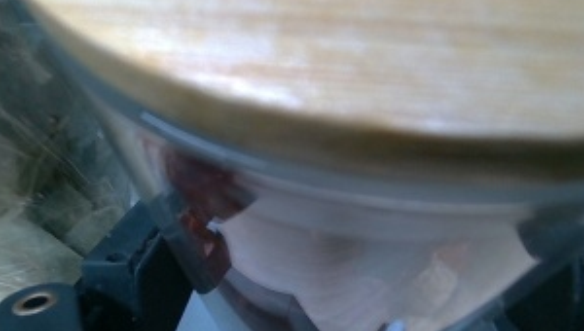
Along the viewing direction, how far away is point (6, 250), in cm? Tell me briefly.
Seen from the camera, point (6, 250) lies at a depth of 12.3 centimetres.

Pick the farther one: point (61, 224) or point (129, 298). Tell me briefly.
From the camera's viewpoint, the farther of point (61, 224) and point (129, 298) is point (61, 224).

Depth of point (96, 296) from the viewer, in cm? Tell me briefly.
The estimated depth of point (96, 296) from the camera is 6.9 centimetres.

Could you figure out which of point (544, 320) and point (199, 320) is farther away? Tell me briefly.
For point (544, 320) versus point (199, 320), the deeper object is point (199, 320).

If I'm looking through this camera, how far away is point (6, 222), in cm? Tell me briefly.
Seen from the camera, point (6, 222) lies at a depth of 11.8 centimetres.

